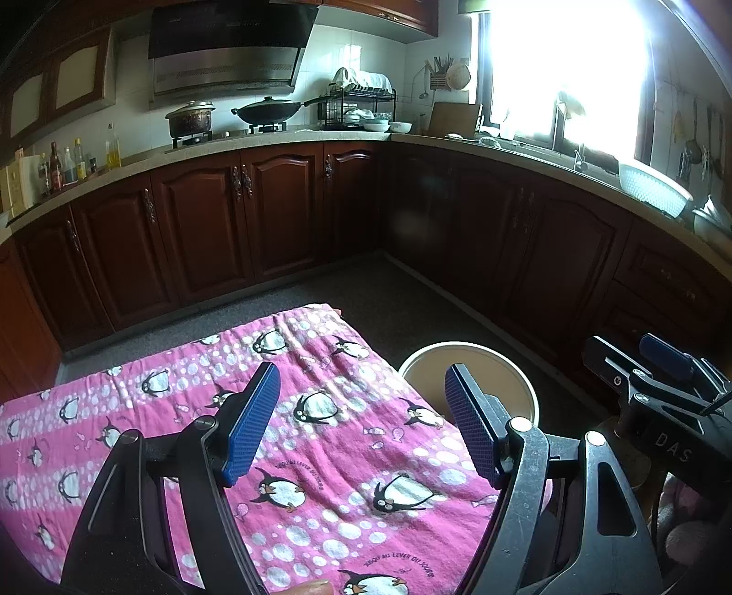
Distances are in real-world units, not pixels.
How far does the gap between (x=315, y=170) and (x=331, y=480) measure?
1294 millimetres

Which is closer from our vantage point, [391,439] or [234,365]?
[391,439]

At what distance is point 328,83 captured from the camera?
1461 mm

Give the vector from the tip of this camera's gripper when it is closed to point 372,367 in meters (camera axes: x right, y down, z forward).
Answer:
(0.013, 0.056, 0.243)

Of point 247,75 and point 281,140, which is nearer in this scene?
point 281,140

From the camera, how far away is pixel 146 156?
1.043 meters

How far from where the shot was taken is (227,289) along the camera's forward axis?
1.286 m

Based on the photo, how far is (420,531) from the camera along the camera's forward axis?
0.577 feet

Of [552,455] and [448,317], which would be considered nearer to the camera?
[552,455]

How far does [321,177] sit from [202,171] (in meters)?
0.573

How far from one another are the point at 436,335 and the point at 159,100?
193.2cm

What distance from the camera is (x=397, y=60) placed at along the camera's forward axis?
5.240 ft

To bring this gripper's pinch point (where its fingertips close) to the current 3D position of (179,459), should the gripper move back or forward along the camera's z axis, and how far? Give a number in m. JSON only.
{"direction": "back", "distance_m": 0.073}

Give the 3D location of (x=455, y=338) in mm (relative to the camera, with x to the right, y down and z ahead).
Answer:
(415, 172, 1200)

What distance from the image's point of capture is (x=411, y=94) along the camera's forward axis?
171.6 centimetres

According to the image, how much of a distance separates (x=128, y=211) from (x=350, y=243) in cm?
117.8

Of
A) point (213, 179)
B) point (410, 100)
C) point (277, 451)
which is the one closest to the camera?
point (277, 451)

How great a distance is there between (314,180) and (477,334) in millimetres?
1057

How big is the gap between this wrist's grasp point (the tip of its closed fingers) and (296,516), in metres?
0.198

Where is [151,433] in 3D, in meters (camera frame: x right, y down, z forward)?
(-0.266, 0.169, 0.253)

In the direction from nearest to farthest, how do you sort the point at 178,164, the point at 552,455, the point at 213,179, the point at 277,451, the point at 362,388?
the point at 552,455 → the point at 277,451 → the point at 362,388 → the point at 178,164 → the point at 213,179

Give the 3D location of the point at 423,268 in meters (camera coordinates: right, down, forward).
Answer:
(0.332, -0.171, 1.498)

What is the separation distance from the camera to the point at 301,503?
21.9 cm

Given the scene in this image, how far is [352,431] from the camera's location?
29.2 centimetres

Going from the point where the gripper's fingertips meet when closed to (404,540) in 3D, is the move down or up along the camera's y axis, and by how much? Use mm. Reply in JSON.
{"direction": "down", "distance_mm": 167}

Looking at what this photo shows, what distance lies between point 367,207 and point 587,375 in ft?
4.529

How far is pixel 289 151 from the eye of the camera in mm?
1117
